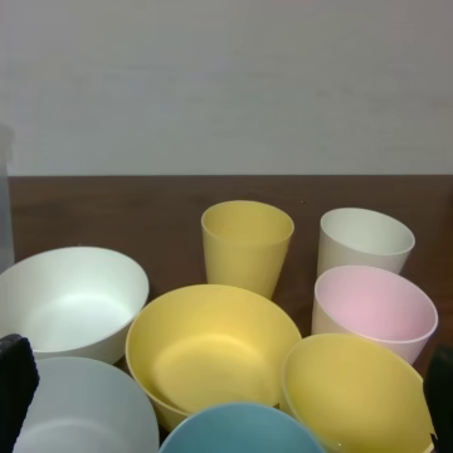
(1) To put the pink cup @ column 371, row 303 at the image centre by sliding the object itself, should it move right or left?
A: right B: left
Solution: B
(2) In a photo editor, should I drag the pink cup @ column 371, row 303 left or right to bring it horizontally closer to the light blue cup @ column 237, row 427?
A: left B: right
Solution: A
